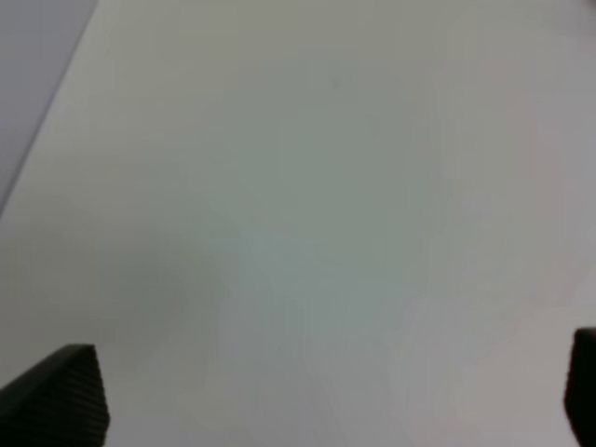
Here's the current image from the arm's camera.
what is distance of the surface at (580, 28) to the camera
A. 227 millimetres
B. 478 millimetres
B. 478 millimetres
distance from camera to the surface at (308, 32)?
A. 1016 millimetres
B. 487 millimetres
B. 487 millimetres
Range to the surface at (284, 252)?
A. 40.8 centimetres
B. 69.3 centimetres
A. 40.8 centimetres
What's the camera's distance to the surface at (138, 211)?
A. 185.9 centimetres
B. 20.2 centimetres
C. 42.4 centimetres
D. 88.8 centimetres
C. 42.4 centimetres
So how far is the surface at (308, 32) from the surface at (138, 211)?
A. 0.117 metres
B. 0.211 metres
B. 0.211 metres
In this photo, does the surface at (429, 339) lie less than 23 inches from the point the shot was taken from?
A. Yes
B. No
A. Yes
